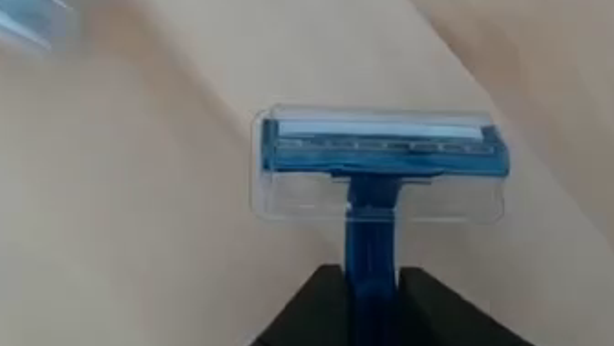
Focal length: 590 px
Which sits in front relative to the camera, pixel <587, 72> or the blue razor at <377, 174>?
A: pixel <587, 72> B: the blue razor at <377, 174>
B: the blue razor at <377, 174>

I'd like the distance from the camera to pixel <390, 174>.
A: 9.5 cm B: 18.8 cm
A: 9.5 cm

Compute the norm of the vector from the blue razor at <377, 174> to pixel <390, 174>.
0.2 cm

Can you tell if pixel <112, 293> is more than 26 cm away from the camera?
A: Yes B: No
B: No

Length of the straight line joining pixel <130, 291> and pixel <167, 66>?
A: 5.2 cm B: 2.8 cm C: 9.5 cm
A: 5.2 cm

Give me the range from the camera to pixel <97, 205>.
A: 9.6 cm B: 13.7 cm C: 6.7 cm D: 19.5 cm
B: 13.7 cm

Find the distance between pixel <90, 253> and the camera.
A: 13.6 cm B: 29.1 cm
A: 13.6 cm

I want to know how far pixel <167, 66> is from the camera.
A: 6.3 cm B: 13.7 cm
B: 13.7 cm

